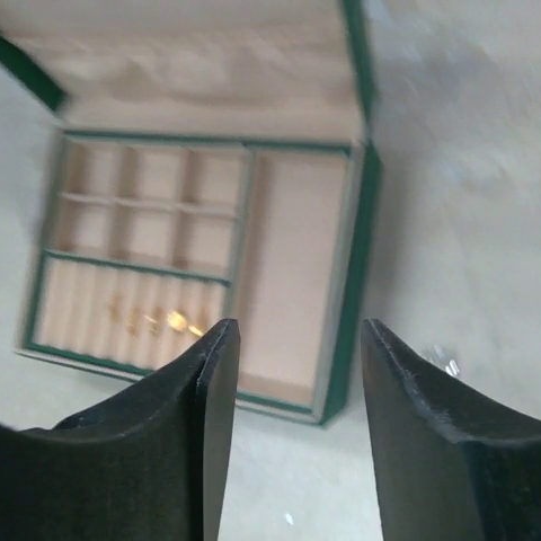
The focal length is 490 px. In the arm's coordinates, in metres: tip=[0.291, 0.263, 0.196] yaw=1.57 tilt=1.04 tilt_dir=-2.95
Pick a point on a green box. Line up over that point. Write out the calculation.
Green box: at (210, 95)
Going straight down, the gripper lands at: (390, 332)
Gap right in the picture ~ -0.095 m
Gap up in the picture ~ 0.145 m
Picture right, in the arm's axes = (cos(yaw), sin(yaw)) = (cos(1.57), sin(1.57)) = (0.001, 1.000)
Picture up, in the arm's axes = (-sin(yaw), cos(yaw)) = (-1.000, 0.001)
Move = gap right * picture right + gap up * picture up = -0.095 * (0.001, 1.000) + 0.145 * (-1.000, 0.001) = (-0.145, -0.095) m
Target = tip + move = (0.291, 0.263) + (-0.145, -0.095) = (0.146, 0.168) m
Distance to move = sqrt((-0.145)**2 + (-0.095)**2) = 0.173 m
Lined up to begin with (within 0.02 m)? 0.173 >= 0.02, so no
